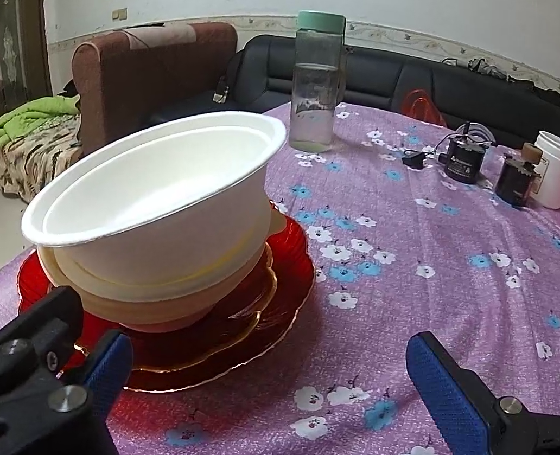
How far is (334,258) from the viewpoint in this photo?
0.290 metres

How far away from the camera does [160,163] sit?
22.7 cm

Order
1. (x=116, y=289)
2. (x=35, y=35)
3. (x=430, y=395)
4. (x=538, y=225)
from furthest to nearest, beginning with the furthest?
(x=35, y=35), (x=538, y=225), (x=116, y=289), (x=430, y=395)

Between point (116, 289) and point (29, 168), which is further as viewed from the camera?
point (29, 168)

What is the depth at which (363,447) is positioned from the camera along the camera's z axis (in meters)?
0.152

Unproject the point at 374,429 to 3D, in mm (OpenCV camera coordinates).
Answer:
(55, 114, 159)

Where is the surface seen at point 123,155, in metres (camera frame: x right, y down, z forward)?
(-0.113, -0.053, 0.219)

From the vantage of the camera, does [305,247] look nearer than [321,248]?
Yes

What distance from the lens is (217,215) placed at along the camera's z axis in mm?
136

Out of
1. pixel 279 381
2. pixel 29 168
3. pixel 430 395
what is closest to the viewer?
pixel 430 395

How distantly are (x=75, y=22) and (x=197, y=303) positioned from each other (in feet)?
10.512

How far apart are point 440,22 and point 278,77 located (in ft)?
2.977

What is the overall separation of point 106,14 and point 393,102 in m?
2.266

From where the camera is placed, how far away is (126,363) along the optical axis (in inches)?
3.80

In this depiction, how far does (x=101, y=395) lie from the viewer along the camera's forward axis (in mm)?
75

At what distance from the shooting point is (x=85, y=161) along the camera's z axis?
20.1cm

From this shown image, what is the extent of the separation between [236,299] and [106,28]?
2816mm

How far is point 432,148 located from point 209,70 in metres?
1.440

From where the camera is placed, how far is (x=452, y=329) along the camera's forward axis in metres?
0.223

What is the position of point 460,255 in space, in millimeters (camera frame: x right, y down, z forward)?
(183, 27, 302)

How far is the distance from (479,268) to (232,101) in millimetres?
1527

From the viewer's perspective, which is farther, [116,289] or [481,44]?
[481,44]

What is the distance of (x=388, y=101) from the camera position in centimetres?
139.0
